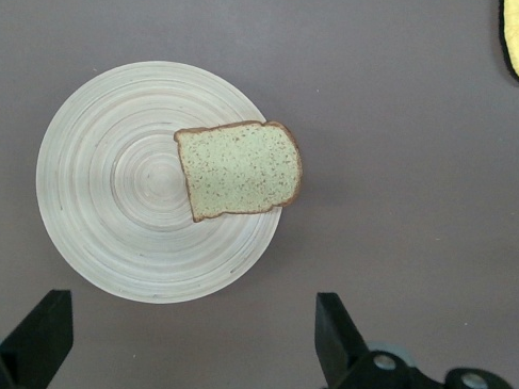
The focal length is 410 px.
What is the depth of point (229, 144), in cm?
48.2
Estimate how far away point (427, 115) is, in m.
0.53
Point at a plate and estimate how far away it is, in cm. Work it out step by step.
Pixel: (111, 194)
Edge pixels: (133, 63), (176, 302)
Apparent span = sqrt((176 - 133)^2 + (302 - 63)^2) = 243 px
Actual span ≈ 29.7 cm
Distance from the camera = focal length * actual span / apparent span = 410 * 29.7 / 243 = 50.1 cm
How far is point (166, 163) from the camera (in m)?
0.52
